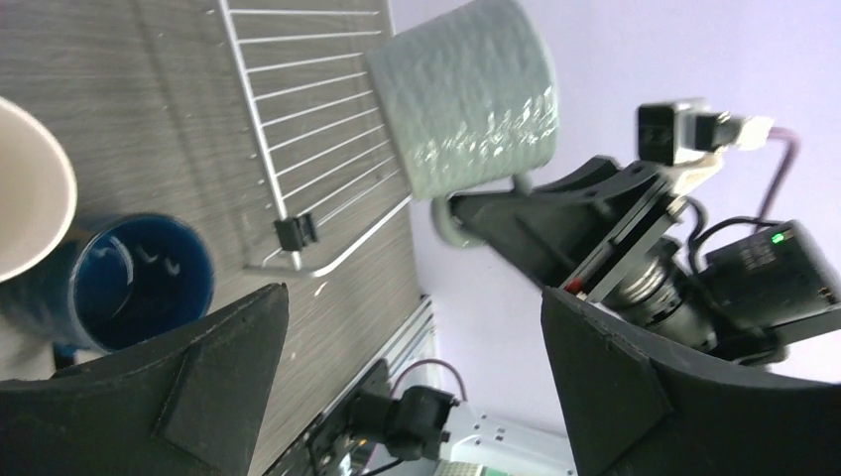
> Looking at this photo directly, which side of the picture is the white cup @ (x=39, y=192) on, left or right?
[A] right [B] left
B
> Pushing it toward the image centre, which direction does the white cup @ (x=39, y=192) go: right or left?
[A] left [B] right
B
